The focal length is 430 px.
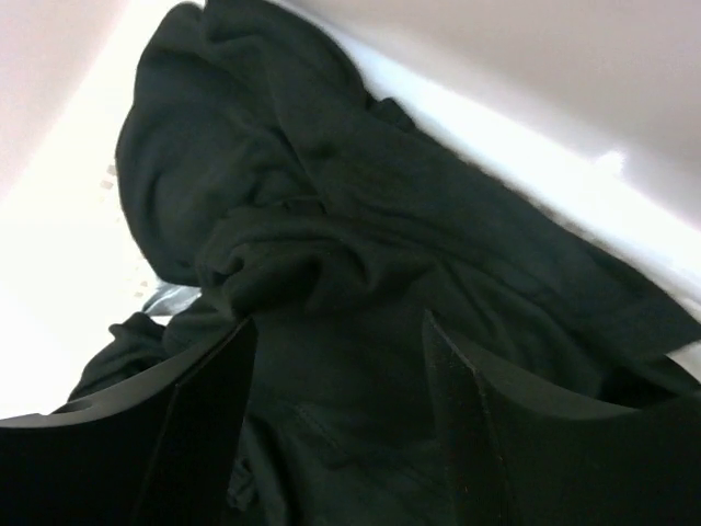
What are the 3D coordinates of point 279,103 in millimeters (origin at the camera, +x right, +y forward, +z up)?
(-30, 176, 67)

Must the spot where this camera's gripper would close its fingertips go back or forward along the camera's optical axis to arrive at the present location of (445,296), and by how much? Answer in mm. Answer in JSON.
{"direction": "forward", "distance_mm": 20}

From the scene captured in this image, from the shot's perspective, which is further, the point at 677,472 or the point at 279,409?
the point at 279,409

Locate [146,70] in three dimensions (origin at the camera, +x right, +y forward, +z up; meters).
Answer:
(-0.107, 0.221, 0.102)

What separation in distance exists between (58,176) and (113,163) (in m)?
0.036

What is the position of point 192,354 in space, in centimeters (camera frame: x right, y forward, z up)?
(-4.0, 10.7, -2.2)

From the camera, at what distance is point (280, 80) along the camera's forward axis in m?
0.174

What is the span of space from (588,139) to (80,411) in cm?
15.1

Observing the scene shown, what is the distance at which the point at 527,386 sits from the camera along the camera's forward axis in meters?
0.083

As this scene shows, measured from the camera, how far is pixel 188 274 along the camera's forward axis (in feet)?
0.832

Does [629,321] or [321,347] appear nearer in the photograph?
[629,321]

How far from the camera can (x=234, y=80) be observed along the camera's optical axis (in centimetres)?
20.1

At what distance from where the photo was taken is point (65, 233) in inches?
10.72

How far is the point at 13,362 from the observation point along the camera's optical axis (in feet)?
1.023

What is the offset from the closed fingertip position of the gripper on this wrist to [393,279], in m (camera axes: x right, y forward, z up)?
(0.022, 0.025, 0.014)

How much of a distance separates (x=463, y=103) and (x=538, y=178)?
3.7 cm

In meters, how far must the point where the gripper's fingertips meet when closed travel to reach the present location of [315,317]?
0.049

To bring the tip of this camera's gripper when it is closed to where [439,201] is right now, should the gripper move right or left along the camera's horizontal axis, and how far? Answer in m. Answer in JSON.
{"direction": "right", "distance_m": 0.037}

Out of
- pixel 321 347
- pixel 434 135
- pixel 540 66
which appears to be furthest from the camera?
pixel 321 347

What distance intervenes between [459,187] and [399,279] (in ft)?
0.142

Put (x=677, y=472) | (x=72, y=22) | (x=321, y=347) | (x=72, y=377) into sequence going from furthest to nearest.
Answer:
1. (x=72, y=377)
2. (x=72, y=22)
3. (x=321, y=347)
4. (x=677, y=472)

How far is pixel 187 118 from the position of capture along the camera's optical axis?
0.220 meters

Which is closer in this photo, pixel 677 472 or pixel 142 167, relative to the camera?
pixel 677 472

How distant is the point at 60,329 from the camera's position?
1.018 feet

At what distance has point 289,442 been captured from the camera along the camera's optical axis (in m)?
0.235

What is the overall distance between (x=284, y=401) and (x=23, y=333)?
21.5 centimetres

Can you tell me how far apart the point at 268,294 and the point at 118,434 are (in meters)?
0.128
